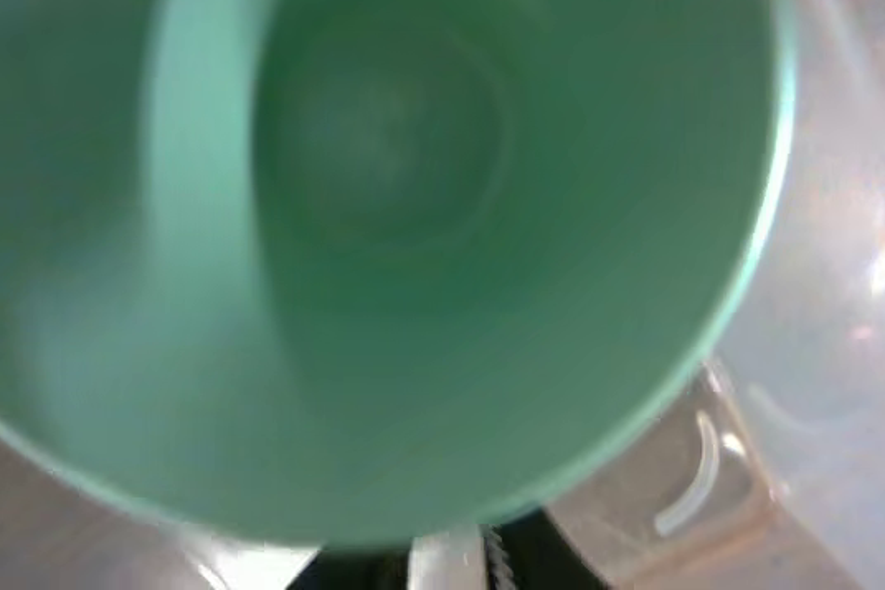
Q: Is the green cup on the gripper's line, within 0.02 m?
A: No.
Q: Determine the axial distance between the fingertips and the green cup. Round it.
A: 0.06 m.
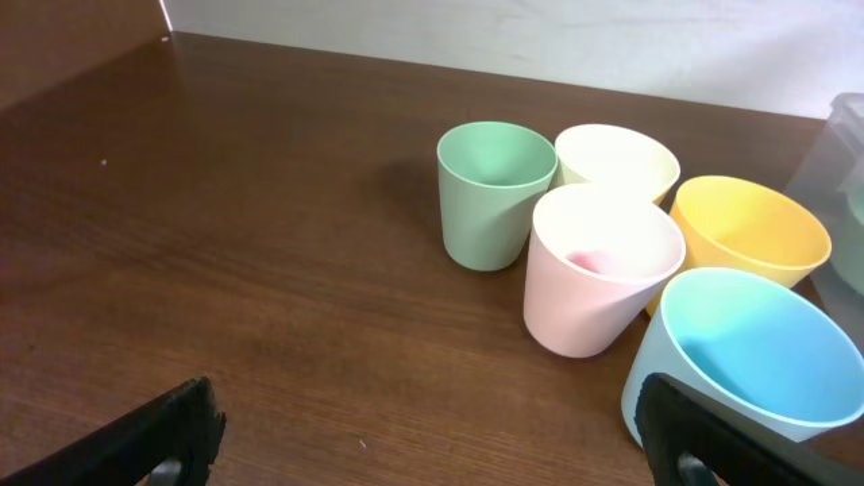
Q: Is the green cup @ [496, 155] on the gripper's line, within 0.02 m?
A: No.
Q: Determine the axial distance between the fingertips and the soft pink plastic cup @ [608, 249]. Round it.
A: 0.17 m.
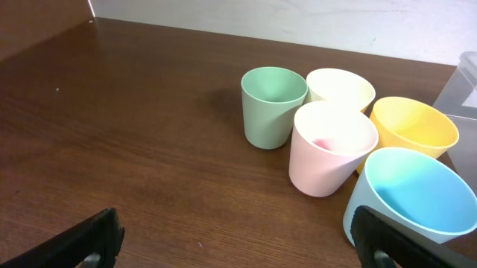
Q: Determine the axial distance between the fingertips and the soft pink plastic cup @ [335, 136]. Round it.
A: 0.17 m.
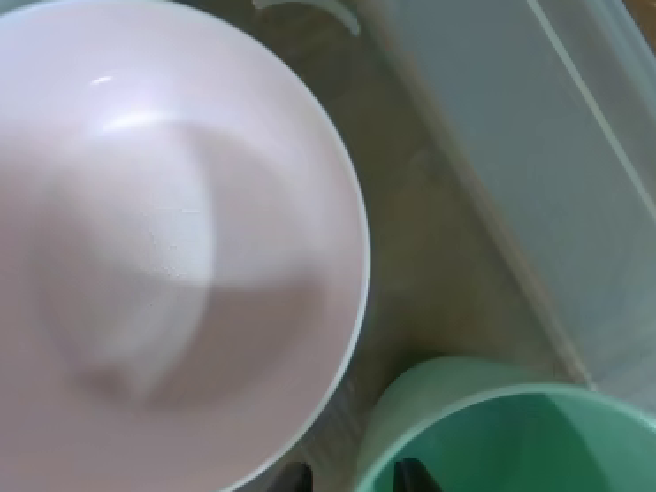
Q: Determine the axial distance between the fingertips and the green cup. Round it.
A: 0.07 m.
